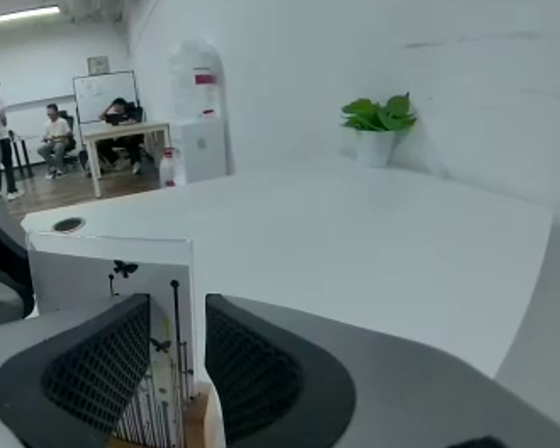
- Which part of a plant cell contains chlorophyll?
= The chloroplast
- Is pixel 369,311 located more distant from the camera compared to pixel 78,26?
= No.
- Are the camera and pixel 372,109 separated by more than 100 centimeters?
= No.
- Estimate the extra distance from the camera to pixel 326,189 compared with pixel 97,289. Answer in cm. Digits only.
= 42.9
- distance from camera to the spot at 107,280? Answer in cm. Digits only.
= 9.3
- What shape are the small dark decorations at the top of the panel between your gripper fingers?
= Butterfly-shaped
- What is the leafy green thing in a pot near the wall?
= A potted plant
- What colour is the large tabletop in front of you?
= White
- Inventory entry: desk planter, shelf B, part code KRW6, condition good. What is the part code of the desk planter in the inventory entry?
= KRW6
